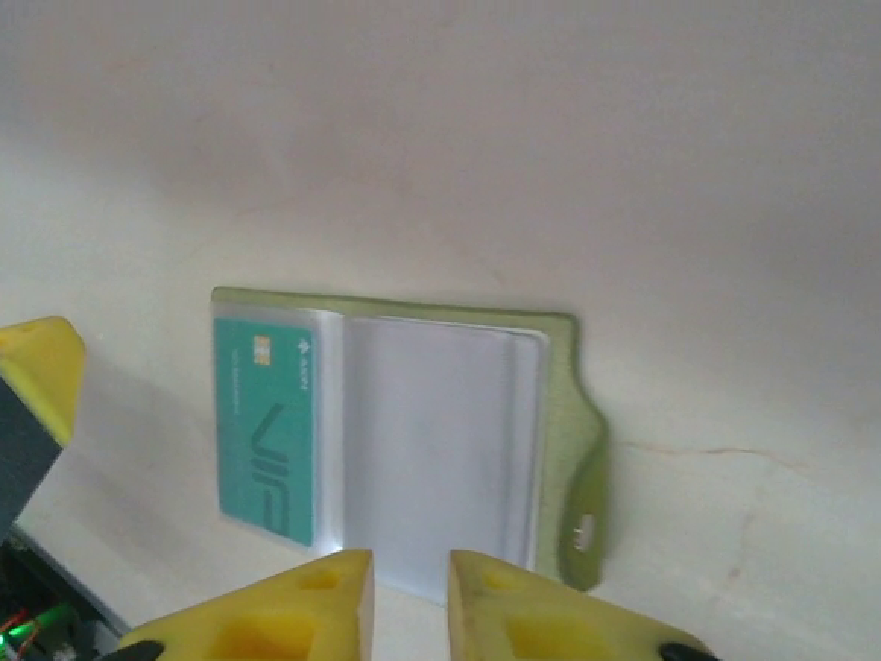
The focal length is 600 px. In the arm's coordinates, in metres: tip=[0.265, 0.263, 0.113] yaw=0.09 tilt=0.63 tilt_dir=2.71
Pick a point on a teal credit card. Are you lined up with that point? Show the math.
Teal credit card: pixel (265, 360)
Going straight down, the gripper lands at: (588, 431)
Gap right in the picture ≈ -0.125 m
Gap up in the picture ≈ 0.010 m
Picture right, in the arm's axes = (cos(yaw), sin(yaw)) = (cos(0.09), sin(0.09)) = (0.996, 0.090)
Picture up, in the arm's axes = (-sin(yaw), cos(yaw)) = (-0.090, 0.996)
Move = gap right · picture right + gap up · picture up = -0.125 · (0.996, 0.090) + 0.010 · (-0.090, 0.996) = (-0.125, -0.001) m
Goal = tip + move = (0.265, 0.263) + (-0.125, -0.001) = (0.140, 0.262) m
Length of the move = √((-0.125)² + (-0.001)²) = 0.125 m
Lined up (within 0.02 m)? 0.125 ≥ 0.02, so no
